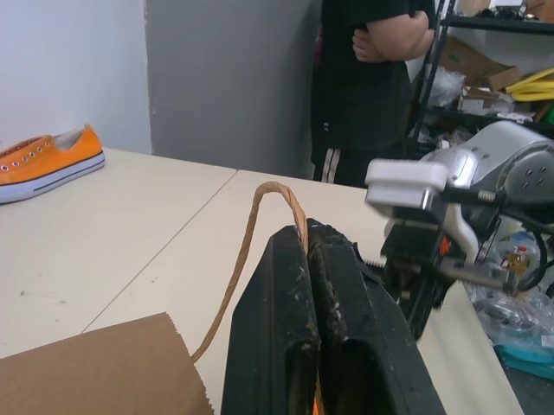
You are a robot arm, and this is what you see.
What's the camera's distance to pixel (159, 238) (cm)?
approx. 45.3 cm
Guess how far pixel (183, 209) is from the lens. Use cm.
approx. 52.7 cm
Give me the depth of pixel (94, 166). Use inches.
approx. 24.4 in
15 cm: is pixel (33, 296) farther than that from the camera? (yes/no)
yes
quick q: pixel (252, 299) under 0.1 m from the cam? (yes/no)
yes
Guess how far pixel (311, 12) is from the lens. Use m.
approx. 0.920 m
